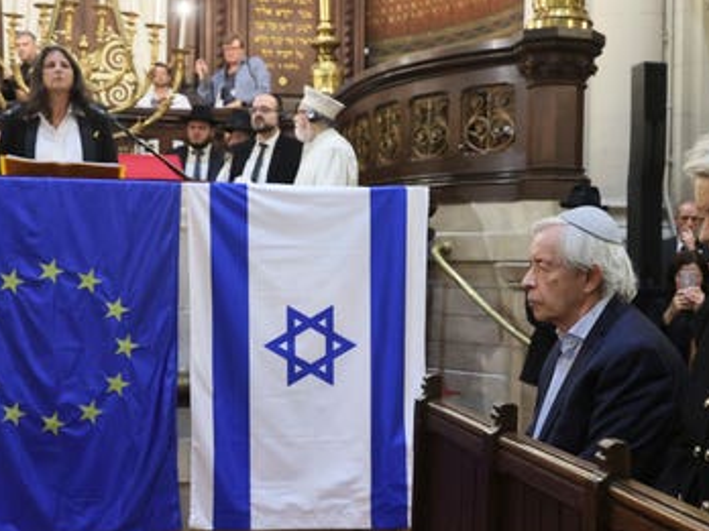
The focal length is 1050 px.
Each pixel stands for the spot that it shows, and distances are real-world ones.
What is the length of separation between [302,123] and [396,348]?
83.1 inches

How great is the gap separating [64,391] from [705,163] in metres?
2.57

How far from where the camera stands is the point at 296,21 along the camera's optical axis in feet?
39.3

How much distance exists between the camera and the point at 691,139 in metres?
7.12

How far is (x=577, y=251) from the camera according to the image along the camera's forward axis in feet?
7.92

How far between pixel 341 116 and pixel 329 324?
3526mm

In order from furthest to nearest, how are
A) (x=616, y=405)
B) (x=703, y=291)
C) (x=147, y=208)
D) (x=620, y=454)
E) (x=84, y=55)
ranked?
1. (x=84, y=55)
2. (x=703, y=291)
3. (x=147, y=208)
4. (x=616, y=405)
5. (x=620, y=454)

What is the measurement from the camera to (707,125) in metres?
7.11

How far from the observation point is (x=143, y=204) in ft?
12.8

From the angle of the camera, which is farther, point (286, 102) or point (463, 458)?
point (286, 102)

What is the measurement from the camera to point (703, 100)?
7.10 meters

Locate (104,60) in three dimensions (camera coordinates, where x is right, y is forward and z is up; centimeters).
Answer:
(-206, 875, 170)

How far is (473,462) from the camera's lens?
2.26 metres

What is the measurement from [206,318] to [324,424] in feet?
1.98

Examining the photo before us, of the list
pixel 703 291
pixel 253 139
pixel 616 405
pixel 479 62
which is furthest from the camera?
pixel 253 139

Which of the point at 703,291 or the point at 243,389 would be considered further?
the point at 703,291

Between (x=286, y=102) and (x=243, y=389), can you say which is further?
(x=286, y=102)

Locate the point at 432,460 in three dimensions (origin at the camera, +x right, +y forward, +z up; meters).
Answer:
(0.20, 2.63, -0.49)

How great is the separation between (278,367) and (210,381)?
26 centimetres

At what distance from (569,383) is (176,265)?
6.50ft

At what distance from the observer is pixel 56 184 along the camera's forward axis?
383 centimetres

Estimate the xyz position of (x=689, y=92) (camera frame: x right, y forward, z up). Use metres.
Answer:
(2.25, 7.13, 1.16)

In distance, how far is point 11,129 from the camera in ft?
15.3
